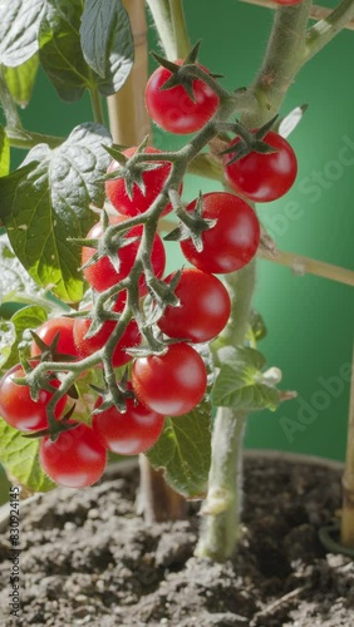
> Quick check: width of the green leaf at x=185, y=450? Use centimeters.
Roughly 2.3 cm.
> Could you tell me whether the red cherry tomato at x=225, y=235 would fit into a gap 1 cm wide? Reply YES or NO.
NO
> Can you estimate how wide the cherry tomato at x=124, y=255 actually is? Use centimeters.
Something like 2.6 cm.
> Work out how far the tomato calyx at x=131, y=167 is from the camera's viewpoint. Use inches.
I'd say 16.4 in.
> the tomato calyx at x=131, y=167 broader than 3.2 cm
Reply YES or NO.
NO
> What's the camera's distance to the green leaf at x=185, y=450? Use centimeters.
About 55.3 cm.
